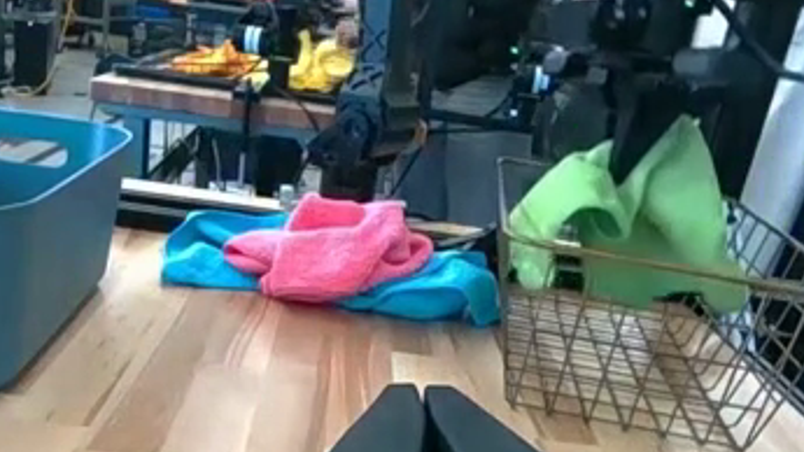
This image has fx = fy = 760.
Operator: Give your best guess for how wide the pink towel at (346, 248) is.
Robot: 13.8 cm.
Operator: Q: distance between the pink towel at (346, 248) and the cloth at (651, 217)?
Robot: 23.8 cm.
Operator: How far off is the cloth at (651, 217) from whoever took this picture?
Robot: 56.6 cm.
